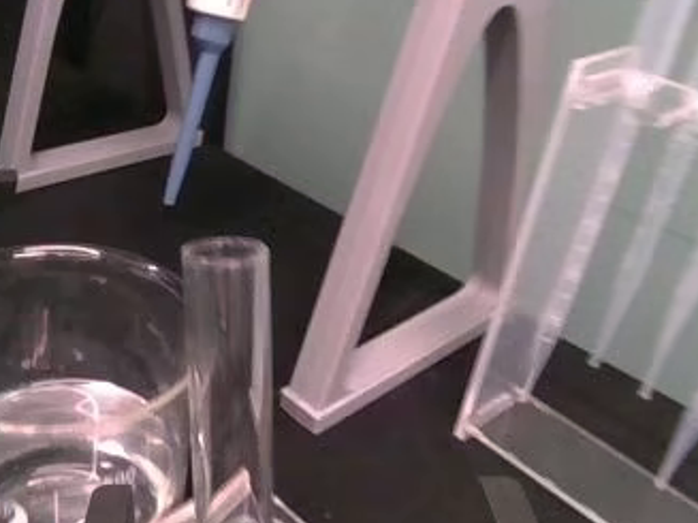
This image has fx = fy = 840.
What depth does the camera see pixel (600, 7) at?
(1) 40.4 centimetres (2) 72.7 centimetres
2
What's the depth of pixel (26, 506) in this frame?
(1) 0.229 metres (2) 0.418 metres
1
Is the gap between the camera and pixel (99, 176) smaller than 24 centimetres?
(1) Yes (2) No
2
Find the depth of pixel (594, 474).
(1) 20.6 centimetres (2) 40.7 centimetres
2
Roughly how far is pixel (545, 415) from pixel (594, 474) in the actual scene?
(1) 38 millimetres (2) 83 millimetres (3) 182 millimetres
1
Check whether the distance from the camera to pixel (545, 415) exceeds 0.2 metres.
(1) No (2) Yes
2
